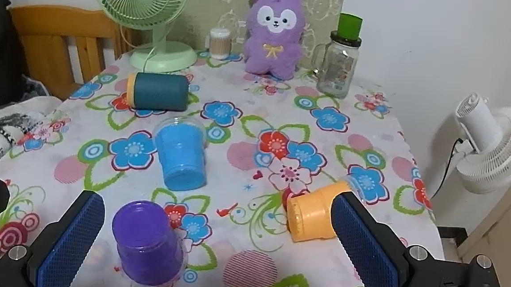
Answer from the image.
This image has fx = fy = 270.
Estimate how far from the lens the blue cup at x=182, y=156 is.
a: 7.2 cm b: 15.6 cm c: 3.4 cm d: 33.5 cm
d
Give me a length estimate for the blue cup at x=182, y=156.
a: 17.2 cm b: 9.1 cm
b
To grasp the blue cup at x=182, y=156, what opening width is needed?
a: 29.0 cm b: 13.3 cm c: 6.1 cm d: 63.5 cm
c
Could you estimate how far the orange cup at x=314, y=212 is from the camera?
a: 58.5 cm b: 12.5 cm c: 27.0 cm d: 5.8 cm
c
From the orange cup at x=314, y=212, how far is the blue cup at x=182, y=156?
a: 17.0 cm b: 43.2 cm c: 27.1 cm d: 68.8 cm
a
